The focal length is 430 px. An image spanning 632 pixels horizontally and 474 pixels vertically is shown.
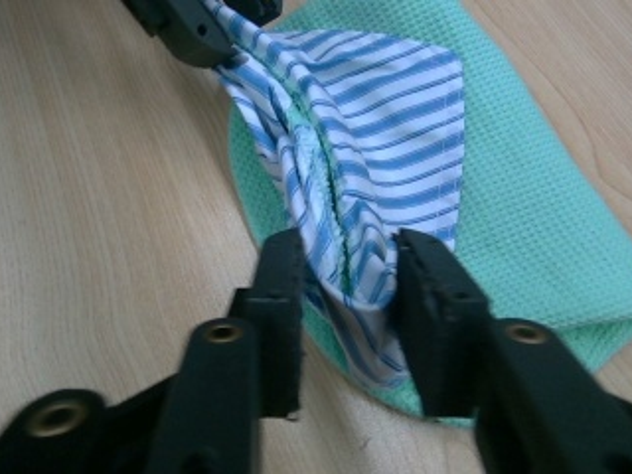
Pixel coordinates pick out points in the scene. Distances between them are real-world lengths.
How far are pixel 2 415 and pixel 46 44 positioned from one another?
0.145 m

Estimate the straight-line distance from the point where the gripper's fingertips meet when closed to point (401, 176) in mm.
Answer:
44

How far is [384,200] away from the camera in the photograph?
0.137 metres

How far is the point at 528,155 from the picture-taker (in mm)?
153

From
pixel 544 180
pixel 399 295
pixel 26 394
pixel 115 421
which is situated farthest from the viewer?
pixel 544 180

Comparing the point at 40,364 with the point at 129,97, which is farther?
the point at 129,97

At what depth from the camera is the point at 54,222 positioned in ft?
0.483

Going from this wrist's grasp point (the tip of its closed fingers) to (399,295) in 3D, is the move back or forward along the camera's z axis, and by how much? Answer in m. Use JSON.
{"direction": "back", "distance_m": 0.018}

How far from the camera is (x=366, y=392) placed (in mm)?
135

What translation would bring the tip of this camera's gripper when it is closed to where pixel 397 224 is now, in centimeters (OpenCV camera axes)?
(1.7, -1.0, 2.1)

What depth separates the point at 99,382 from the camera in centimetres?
12.9

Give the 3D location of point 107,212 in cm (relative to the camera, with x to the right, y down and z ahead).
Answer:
(-7.4, -0.9, 15.1)

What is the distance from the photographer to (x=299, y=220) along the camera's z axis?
10.9 centimetres

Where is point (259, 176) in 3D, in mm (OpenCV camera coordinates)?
(-21, -22, 160)

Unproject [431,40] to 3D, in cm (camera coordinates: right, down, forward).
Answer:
(4.3, -7.3, 16.0)

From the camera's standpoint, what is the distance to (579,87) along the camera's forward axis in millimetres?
200

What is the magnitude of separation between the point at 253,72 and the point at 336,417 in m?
0.107

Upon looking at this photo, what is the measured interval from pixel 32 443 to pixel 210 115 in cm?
14.1

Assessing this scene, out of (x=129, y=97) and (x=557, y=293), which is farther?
(x=129, y=97)

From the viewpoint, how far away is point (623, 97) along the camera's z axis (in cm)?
20.0

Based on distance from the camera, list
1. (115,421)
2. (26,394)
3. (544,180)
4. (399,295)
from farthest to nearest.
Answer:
1. (544,180)
2. (26,394)
3. (399,295)
4. (115,421)

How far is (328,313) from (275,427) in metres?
0.049

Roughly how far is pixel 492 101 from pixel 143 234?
134 mm

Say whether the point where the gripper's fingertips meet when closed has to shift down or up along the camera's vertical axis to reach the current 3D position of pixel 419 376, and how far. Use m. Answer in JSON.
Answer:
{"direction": "down", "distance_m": 0.020}

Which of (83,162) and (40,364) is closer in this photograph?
(40,364)

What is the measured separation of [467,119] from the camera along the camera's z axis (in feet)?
0.506

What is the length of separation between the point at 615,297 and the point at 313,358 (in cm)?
10.1
